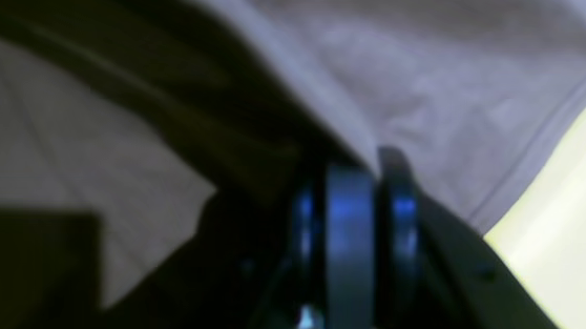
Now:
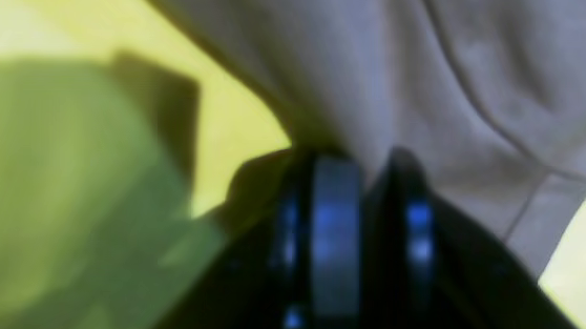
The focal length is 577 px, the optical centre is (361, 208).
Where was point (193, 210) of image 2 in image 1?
out of view
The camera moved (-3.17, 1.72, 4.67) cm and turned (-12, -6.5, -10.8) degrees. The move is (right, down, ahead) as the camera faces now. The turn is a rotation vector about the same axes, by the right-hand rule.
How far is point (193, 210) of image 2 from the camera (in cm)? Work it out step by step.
Match in image 1: out of view, so can't triangulate
Estimated depth ≈ 10.0 cm
